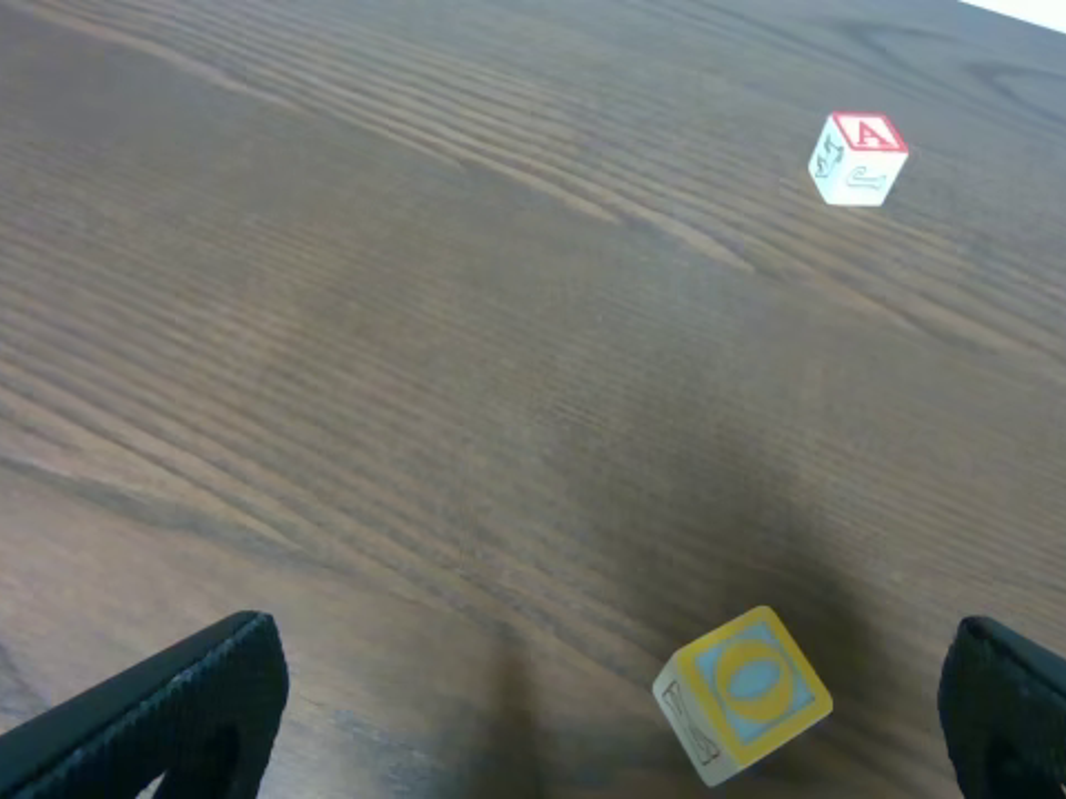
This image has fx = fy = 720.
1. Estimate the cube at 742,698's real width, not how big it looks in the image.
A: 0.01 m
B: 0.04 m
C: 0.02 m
B
